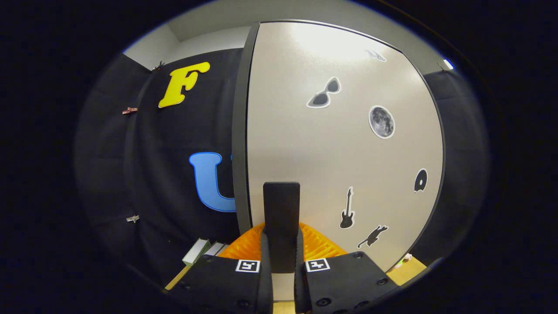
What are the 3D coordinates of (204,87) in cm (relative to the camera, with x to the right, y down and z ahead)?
(-38.8, -43.1, 53.6)

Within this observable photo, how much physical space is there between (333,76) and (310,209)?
166 millimetres

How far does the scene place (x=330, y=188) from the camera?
13.3 cm

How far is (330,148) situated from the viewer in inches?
5.13

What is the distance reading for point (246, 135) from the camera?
0.133m

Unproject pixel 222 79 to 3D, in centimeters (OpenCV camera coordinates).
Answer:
(-29.3, -47.3, 54.6)

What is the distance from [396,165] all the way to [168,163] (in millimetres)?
794

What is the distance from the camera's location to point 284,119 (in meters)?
0.130

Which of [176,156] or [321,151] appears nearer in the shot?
[321,151]

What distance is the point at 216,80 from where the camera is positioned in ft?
1.779

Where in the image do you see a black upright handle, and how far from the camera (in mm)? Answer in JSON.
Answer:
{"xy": [281, 205], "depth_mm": 108}

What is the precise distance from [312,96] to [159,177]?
77.0cm

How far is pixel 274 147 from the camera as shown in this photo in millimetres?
132

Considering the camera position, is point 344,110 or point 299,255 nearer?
point 299,255

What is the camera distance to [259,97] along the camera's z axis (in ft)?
0.424

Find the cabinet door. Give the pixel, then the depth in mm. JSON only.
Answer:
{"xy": [344, 144], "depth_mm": 130}

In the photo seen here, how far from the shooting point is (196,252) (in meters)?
0.264

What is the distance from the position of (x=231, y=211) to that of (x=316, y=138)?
1.960 ft

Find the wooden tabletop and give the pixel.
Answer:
[405, 271]
